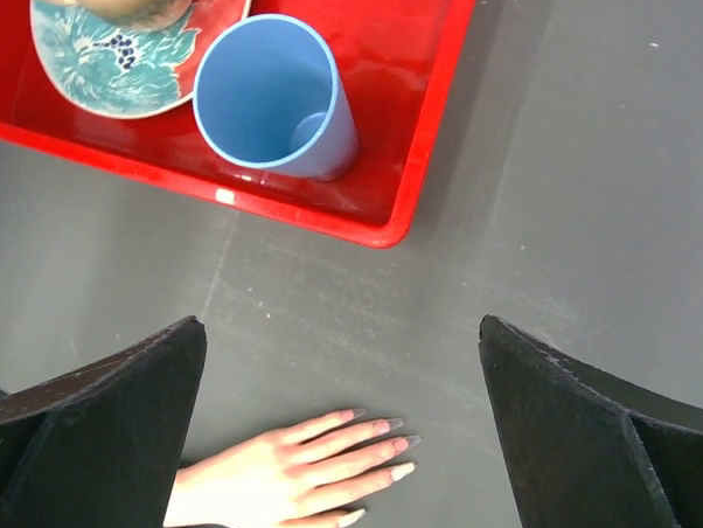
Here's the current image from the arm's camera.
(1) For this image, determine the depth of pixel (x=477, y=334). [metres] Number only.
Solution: 0.360
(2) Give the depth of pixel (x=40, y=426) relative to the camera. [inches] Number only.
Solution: 2.7
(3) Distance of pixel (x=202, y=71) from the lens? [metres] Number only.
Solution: 0.264
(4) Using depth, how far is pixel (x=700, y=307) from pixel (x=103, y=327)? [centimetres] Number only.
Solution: 50.0
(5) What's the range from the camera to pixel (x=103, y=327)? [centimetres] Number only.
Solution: 43.1
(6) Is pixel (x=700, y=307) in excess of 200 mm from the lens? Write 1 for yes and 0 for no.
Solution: 1
